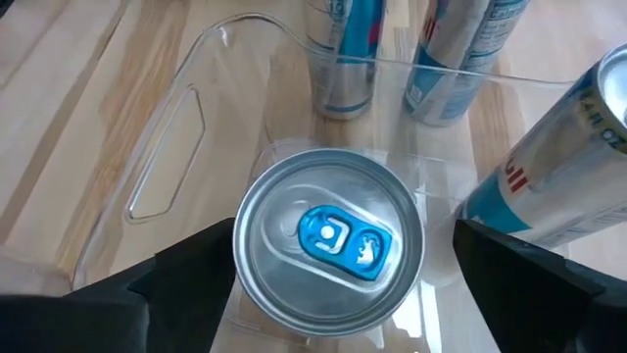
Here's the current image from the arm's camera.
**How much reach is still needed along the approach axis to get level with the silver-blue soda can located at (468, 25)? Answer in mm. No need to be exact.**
About 103 mm.

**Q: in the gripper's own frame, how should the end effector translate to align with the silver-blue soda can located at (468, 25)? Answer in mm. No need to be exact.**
75 mm right and 74 mm up to line up with the silver-blue soda can located at (468, 25).

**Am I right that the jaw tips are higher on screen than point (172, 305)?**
Yes.

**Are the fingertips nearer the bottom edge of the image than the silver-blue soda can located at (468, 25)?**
Yes.

